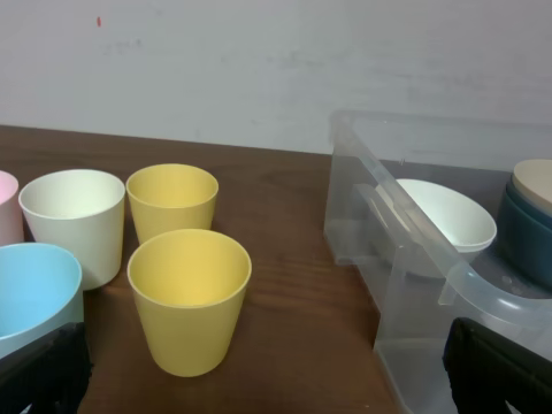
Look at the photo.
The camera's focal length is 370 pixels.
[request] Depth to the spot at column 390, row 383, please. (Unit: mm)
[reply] 276 millimeters
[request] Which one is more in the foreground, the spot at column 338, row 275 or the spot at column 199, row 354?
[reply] the spot at column 199, row 354
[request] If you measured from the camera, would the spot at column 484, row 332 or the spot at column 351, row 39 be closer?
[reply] the spot at column 484, row 332
